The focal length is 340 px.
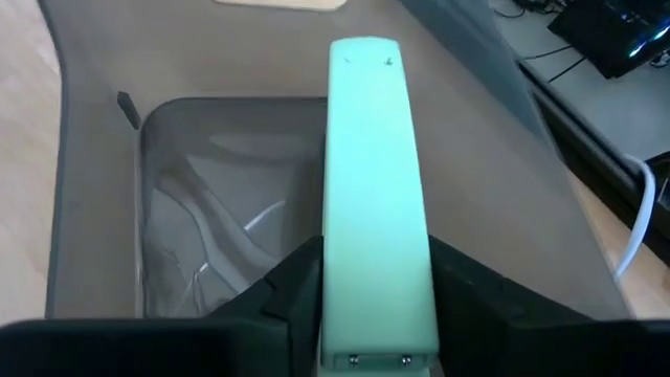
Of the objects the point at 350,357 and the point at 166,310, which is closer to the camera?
the point at 350,357

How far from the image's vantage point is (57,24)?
0.17m

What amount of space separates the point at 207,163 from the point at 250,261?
50 mm

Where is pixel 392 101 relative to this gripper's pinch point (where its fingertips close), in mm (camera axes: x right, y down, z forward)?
(8, -48, 4)

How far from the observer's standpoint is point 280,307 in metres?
0.06

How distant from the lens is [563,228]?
200mm

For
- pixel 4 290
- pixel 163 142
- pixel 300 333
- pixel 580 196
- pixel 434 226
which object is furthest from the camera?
pixel 580 196

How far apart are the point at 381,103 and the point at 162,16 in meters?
0.15

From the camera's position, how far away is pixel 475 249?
7.01 inches

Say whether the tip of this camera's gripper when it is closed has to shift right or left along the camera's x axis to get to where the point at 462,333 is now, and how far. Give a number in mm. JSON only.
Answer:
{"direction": "right", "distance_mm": 17}

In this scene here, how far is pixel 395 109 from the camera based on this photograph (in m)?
0.11

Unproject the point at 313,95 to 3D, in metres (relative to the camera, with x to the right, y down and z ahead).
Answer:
(-0.013, -0.053, 0.188)

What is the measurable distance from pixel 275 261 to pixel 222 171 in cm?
4.9

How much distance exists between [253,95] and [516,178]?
16.1 centimetres

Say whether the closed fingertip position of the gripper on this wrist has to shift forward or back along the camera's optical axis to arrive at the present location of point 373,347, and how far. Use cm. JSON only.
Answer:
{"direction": "back", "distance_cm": 3.4}

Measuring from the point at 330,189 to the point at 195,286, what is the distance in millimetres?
77

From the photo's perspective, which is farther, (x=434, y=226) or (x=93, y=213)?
(x=434, y=226)

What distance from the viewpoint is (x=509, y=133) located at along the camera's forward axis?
218mm

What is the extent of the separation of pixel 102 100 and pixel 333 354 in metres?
0.16

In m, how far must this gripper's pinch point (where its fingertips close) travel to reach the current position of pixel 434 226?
0.08

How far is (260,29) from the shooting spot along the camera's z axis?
7.79 inches

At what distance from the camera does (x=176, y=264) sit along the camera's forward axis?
0.449 feet

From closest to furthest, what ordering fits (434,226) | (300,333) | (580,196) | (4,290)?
1. (300,333)
2. (4,290)
3. (434,226)
4. (580,196)

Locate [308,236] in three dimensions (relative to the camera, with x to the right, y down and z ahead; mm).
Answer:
(-13, 21, 155)

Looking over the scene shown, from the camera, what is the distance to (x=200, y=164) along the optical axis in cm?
15.6

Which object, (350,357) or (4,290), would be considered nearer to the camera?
(350,357)

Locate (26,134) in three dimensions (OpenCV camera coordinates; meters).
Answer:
(-0.130, -0.024, 0.141)
